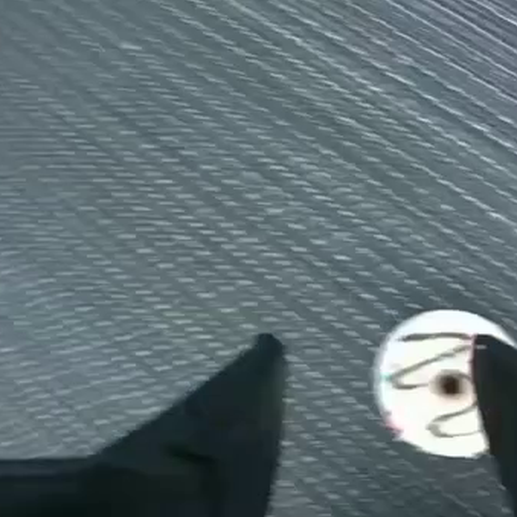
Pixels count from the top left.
* **TCP aim correction toward the cream donut located at (436, 383) (cm; use signs: + is right and down):** [2.4, 3.8]
* **axial distance tip to the cream donut located at (436, 383) (cm):** 4.7
